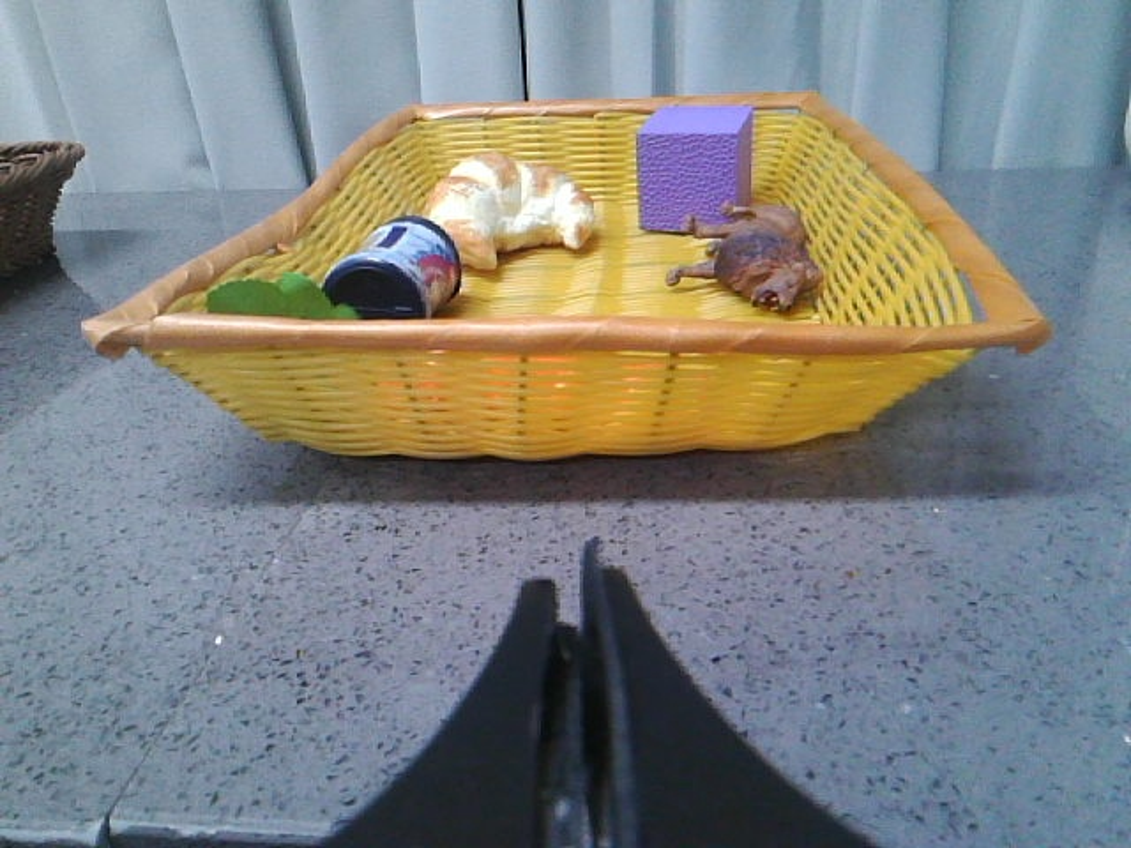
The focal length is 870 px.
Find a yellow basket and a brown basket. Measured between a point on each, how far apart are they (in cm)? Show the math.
Yellow basket: pixel (562, 354), depth ≈ 25.6 cm
Brown basket: pixel (37, 168), depth ≈ 52.6 cm
Difference in the image plane ≈ 33.8 cm
Depth difference = 52.6 - 25.6 = 27.0 cm
Total distance = √(difference in the image plane² + depth difference²) = √(33.8² + 27.0²) = 43.3 cm
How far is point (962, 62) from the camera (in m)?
0.684
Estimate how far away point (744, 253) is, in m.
0.422
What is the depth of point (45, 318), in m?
0.483
